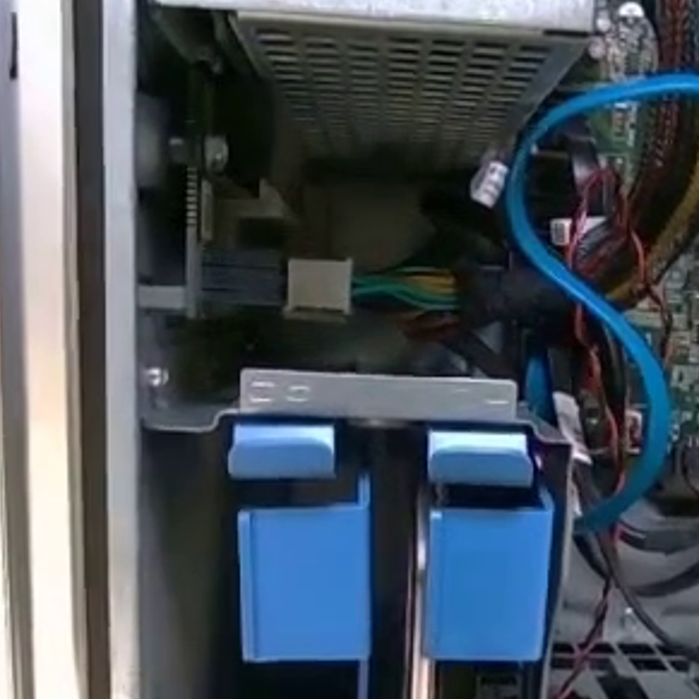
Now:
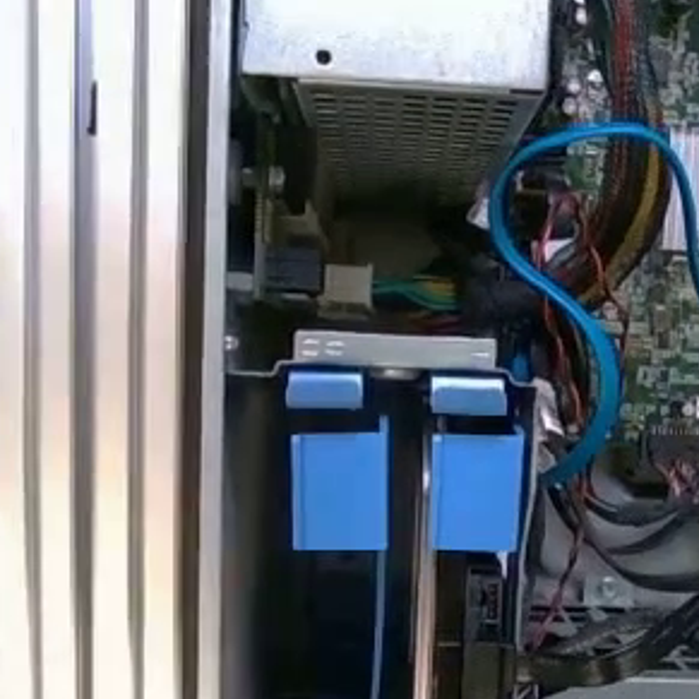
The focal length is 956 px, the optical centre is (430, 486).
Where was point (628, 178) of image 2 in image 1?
[677, 145]
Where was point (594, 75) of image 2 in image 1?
[628, 9]
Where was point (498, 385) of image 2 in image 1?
[519, 444]
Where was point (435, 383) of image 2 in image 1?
[435, 440]
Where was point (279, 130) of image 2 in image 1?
[222, 83]
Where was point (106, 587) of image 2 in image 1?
[46, 621]
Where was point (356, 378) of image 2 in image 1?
[327, 434]
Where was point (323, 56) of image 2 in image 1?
out of view
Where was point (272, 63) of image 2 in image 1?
out of view
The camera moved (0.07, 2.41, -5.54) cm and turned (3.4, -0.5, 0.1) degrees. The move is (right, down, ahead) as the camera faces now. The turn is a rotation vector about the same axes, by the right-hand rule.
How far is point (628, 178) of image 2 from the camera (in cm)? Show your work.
Match in image 1: (677, 145)
Lens distortion: small
Without the rotation = (677, 145) rotated by (-3.4, 0.5, -0.1) degrees = (681, 207)
Parallax in x = 681 - 628 = 53 px
Pixels from centre = 681 - 430 = 251 px
Depth = (focal length · move right - pixels from centre · move ahead) / parallax = (956 · 0.07 - 251 · (-5.54)) / 53 = (66.92 - (-1390.54)) / 53 = 1457.46 / 53 = 27.5 cm
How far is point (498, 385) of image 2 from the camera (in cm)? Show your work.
Match in image 1: (519, 444)
Lens distortion: small
Without the rotation = (519, 444) rotated by (-3.4, 0.5, -0.1) degrees = (527, 501)
Parallax in y = 501 - 385 = 116 px
Pixels from centre = 501 - 486 = 15 px
Depth = (focal length · move down - pixels from centre · move ahead) / parallax = (956 · 2.41 - 15 · (-5.54)) / 116 = (2303.96 - (-83.1)) / 116 = 2387.06 / 116 = 20.6 cm
